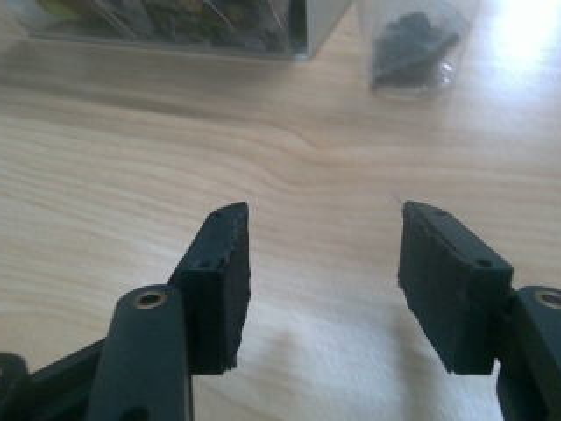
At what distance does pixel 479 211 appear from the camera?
0.141 meters

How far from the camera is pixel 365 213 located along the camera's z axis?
0.149m

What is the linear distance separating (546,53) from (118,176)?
23.1cm

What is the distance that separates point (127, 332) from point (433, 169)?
0.137m

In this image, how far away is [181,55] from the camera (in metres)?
0.260

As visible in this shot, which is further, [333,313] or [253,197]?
[253,197]

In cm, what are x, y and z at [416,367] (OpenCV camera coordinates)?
(4.0, 4.6, 11.0)

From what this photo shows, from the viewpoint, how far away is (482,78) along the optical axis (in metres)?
0.191

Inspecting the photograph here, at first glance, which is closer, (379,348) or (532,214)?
(379,348)

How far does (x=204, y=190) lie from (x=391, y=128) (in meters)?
0.092

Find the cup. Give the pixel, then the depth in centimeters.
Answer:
(416,44), 16.9 centimeters

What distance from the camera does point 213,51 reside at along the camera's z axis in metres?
0.252

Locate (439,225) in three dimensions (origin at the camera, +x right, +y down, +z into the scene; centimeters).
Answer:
(3.6, 0.3, 8.4)

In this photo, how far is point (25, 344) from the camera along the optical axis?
13.7 cm

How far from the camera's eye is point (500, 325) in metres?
0.068

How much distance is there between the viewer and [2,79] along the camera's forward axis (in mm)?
280

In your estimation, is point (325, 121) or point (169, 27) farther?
point (169, 27)

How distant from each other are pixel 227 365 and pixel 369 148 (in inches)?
4.89
